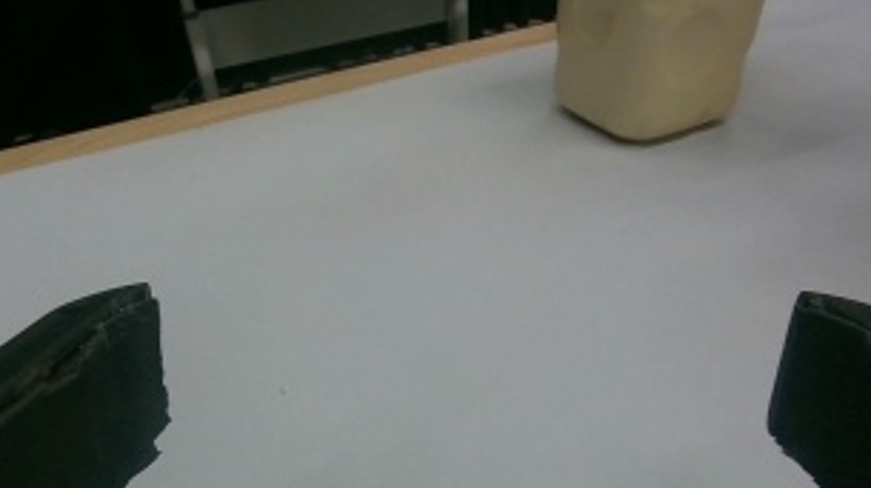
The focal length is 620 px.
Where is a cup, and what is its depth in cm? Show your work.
Position in the image: (661, 32)
Edges: (558, 44), (749, 44)
Apparent span = 749 - 558 = 191 px
Physical span ≈ 9.7 cm
Depth = focal length · physical span / apparent span = 620 · 9.7 / 191 = 31.5 cm
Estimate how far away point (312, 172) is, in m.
0.339
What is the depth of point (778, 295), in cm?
23.6
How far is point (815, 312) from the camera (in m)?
0.082
